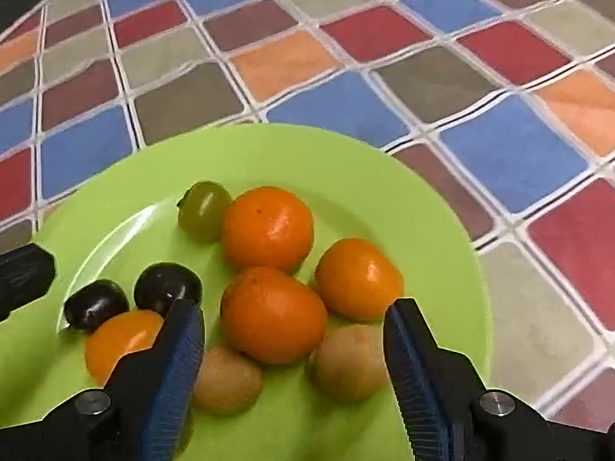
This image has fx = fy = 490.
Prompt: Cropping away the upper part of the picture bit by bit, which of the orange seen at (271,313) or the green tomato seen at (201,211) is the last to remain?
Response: the orange

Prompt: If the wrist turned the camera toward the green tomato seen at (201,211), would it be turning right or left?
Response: left

